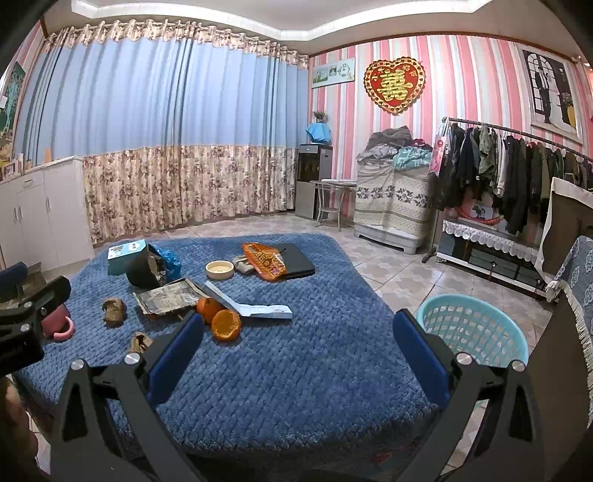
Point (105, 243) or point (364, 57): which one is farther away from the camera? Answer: point (364, 57)
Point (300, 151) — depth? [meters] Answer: 3.01
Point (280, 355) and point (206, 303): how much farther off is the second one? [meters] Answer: 0.05
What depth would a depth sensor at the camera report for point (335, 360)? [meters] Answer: 0.27
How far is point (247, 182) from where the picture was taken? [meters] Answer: 2.88
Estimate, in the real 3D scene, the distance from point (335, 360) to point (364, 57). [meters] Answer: 3.37
